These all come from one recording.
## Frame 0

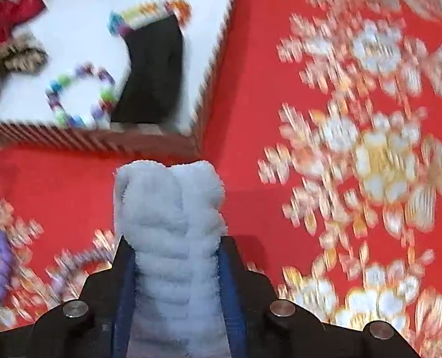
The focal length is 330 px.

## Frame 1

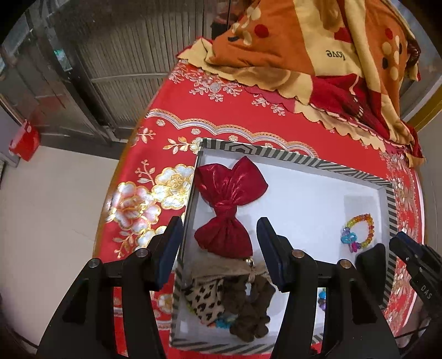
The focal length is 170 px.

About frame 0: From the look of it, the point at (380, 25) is 26 centimetres from the camera.
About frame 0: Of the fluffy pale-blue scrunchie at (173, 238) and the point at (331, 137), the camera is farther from the point at (331, 137).
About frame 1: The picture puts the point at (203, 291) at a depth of 14 centimetres.
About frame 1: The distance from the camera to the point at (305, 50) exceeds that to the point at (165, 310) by 9 centimetres.
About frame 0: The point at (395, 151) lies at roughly 21 centimetres from the camera.
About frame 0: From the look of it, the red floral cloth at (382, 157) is 21 centimetres from the camera.
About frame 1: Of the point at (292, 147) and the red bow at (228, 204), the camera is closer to the red bow at (228, 204).
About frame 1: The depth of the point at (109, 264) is 7 centimetres.
